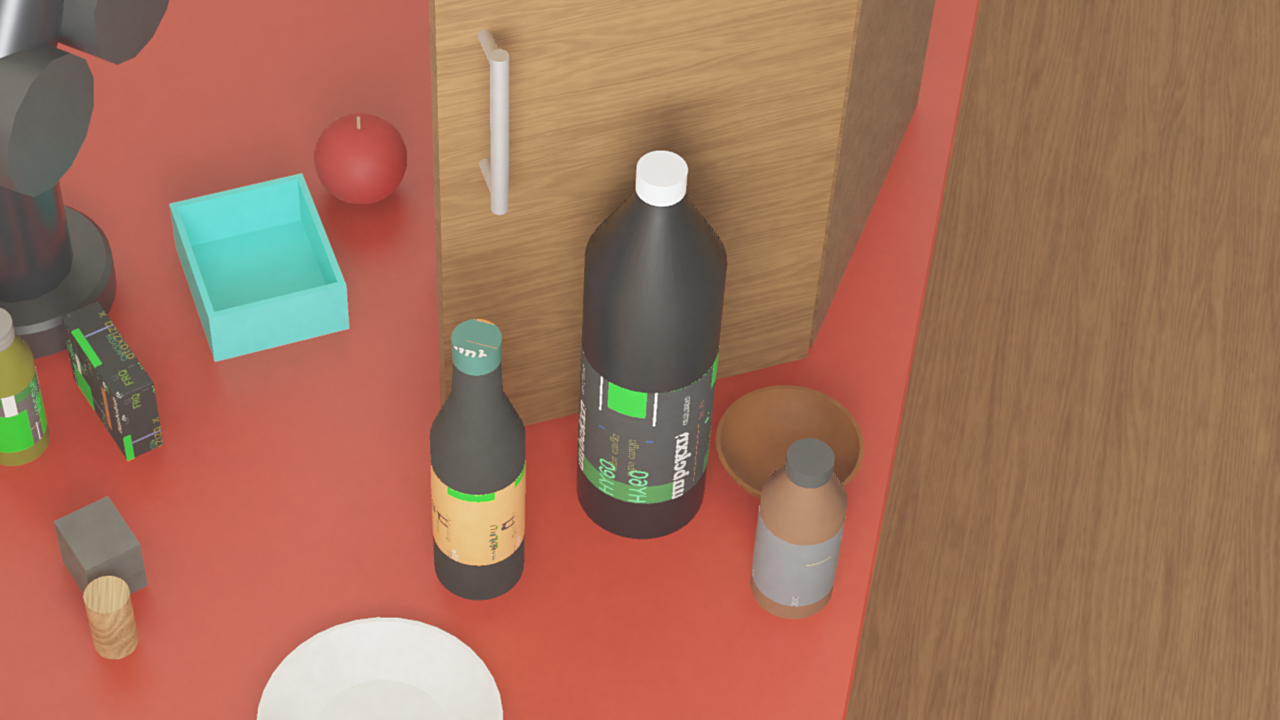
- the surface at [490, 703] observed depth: 1.6 m
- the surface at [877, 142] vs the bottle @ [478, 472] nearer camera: The bottle @ [478, 472]
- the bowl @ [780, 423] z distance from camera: 1.8 m
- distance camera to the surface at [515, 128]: 1.5 m
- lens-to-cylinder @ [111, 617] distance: 1.6 m
